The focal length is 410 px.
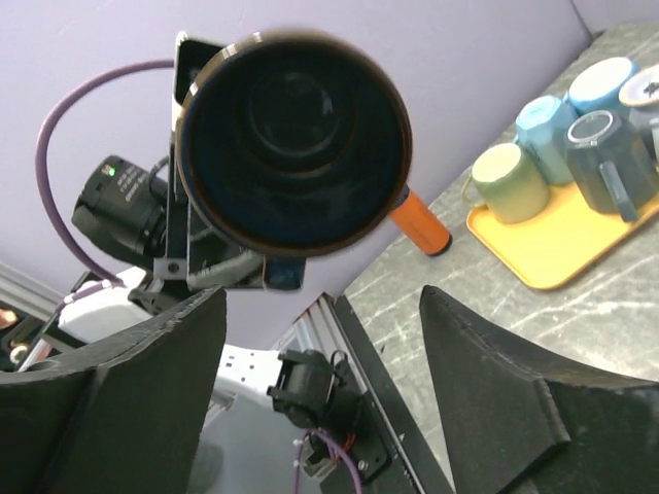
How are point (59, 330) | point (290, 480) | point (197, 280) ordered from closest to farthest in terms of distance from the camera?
point (197, 280), point (59, 330), point (290, 480)

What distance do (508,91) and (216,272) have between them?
0.765m

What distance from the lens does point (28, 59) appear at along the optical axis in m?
0.565

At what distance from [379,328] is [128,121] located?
0.523 metres

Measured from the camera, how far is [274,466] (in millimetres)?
644

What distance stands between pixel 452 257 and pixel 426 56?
0.359 m

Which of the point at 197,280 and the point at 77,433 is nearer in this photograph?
the point at 77,433

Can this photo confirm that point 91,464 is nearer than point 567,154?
Yes

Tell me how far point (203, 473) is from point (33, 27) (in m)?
0.750

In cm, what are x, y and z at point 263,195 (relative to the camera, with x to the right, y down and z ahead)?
(-2.4, -1.6, 13.1)

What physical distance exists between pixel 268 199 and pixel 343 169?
0.087 ft

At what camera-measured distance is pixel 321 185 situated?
0.135 metres

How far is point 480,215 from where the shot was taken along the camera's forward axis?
0.668 meters

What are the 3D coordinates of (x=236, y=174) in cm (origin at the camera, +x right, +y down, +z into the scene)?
(-3.1, -2.2, 12.6)

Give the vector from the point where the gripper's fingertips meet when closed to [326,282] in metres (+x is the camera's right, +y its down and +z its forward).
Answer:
(-0.016, 0.060, 0.693)

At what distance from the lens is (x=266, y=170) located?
13.3 cm

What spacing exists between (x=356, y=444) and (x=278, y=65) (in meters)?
0.551

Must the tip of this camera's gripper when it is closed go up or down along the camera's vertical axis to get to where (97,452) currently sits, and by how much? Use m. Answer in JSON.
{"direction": "down", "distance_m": 0.019}

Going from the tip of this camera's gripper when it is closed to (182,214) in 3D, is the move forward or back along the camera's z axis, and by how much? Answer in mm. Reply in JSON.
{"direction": "forward", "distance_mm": 83}

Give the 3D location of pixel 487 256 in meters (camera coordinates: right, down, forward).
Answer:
(0.227, 0.018, 0.609)

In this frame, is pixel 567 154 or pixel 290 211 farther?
pixel 567 154

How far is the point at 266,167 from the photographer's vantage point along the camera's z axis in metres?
0.133

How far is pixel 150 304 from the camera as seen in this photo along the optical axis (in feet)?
1.156

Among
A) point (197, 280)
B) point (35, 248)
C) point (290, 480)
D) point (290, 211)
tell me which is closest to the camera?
point (290, 211)

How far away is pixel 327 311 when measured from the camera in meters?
0.803

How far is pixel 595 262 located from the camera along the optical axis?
485 mm

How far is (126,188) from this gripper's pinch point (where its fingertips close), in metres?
0.199
